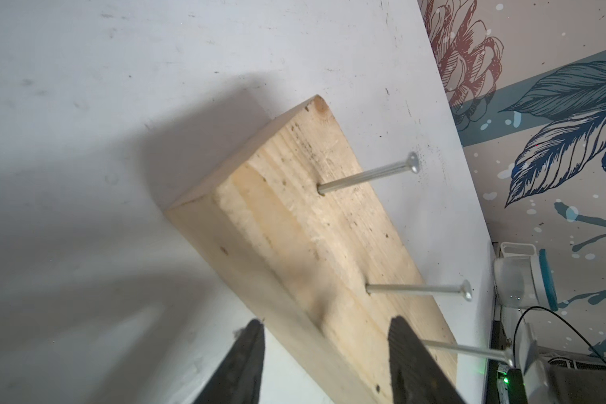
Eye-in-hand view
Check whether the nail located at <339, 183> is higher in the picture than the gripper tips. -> yes
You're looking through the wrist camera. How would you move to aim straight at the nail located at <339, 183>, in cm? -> right: 0.6, up: 3.6
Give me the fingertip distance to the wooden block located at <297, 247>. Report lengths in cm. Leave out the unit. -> 2.8
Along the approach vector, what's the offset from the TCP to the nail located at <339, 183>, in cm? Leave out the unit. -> 3.5
